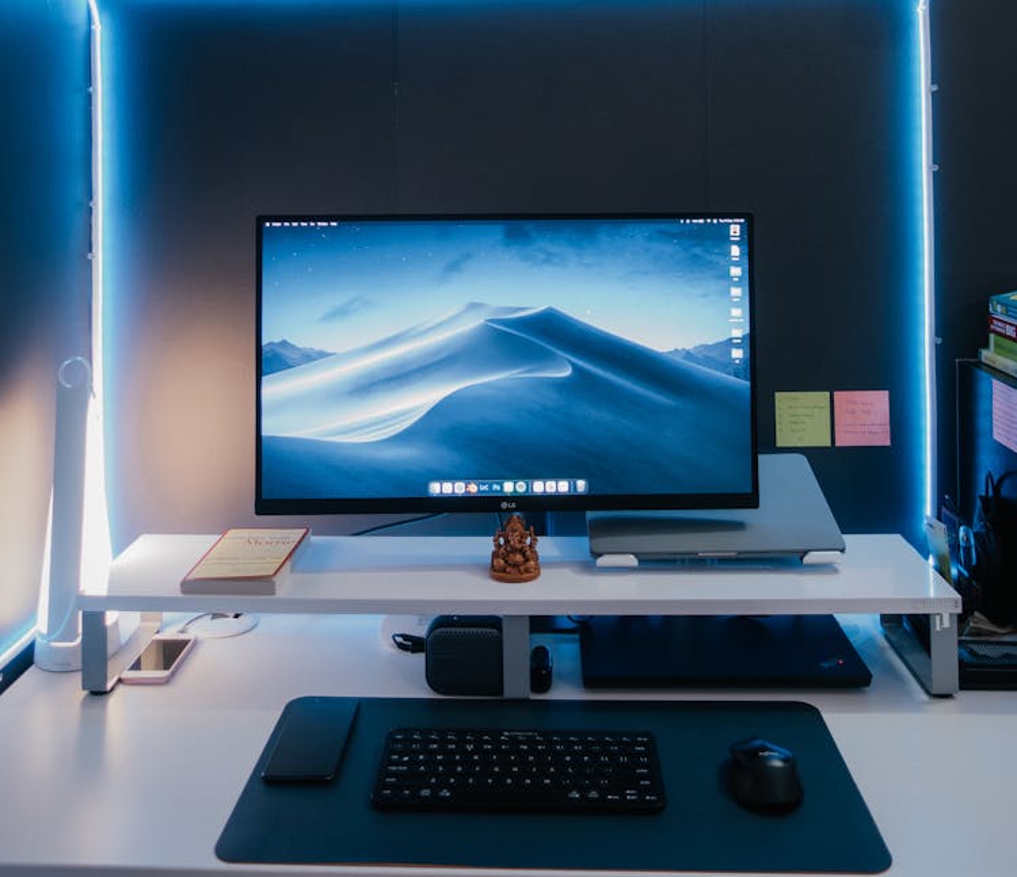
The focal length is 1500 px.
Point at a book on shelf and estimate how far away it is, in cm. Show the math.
Pixel: (246, 561)
Opposite edges: (181, 586), (308, 538)
Span in the image = √((308 - 181)² + (586 - 538)²) = 136 px
Physical span ≈ 16.0 cm
Depth = focal length · physical span / span in the image = 1500 · 16.0 / 136 = 176.5 cm
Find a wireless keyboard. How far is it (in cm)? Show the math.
Pixel: (518, 771)
Opposite edges: (380, 769), (659, 774)
Span in the image = √((659 - 380)² + (774 - 769)²) = 279 px
Physical span ≈ 28.6 cm
Depth = focal length · physical span / span in the image = 1500 · 28.6 / 279 = 153.8 cm
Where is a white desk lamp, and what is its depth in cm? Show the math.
Pixel: (73, 525)
Opposite edges: (68, 668), (79, 357)
Span in the image = √((79 - 68)² + (668 - 357)²) = 311 px
Physical span ≈ 36.7 cm
Depth = focal length · physical span / span in the image = 1500 · 36.7 / 311 = 177.0 cm
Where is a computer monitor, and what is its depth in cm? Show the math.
Pixel: (503, 363)
Opposite edges: (259, 363), (751, 363)
Span in the image = 751 - 259 = 492 px
Physical span ≈ 57.9 cm
Depth = focal length · physical span / span in the image = 1500 · 57.9 / 492 = 176.5 cm
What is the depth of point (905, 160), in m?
2.04
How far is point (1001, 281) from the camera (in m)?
2.04
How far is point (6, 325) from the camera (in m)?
1.81
